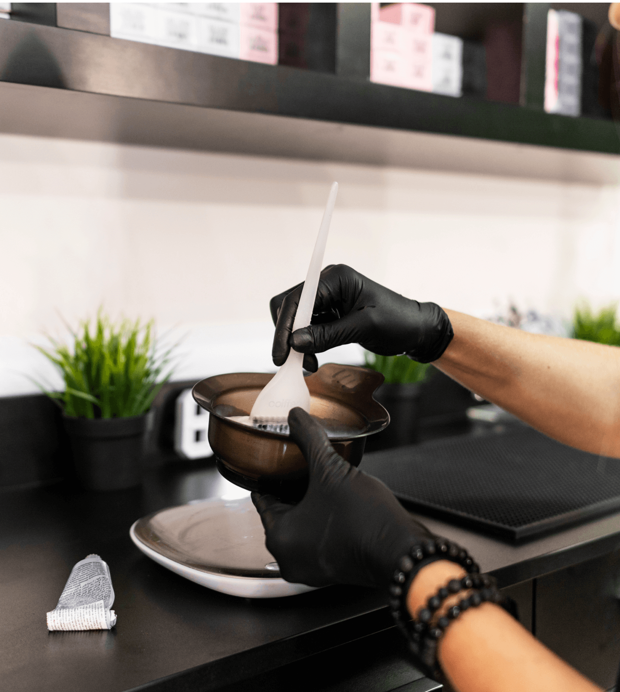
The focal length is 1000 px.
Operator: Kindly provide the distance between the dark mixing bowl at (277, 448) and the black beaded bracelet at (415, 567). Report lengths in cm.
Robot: Approximately 13.1 centimetres.
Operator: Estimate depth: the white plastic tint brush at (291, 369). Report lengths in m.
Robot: It's 0.814 metres away.
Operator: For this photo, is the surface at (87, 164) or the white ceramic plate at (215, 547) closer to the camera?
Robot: The nearer one is the white ceramic plate at (215, 547).
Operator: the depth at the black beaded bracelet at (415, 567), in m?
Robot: Close to 0.695 metres.
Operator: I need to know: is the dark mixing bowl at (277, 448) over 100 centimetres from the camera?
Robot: no
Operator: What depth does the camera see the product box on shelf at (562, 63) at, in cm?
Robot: Roughly 140.2 centimetres from the viewpoint.
